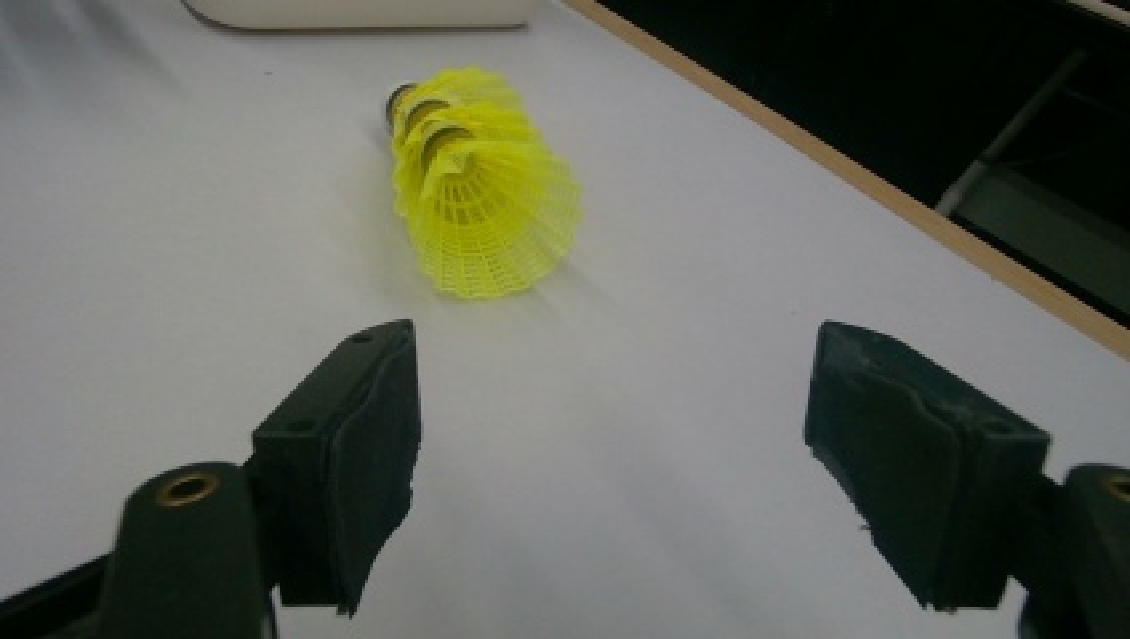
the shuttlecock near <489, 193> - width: 6cm.
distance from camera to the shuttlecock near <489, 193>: 23cm.
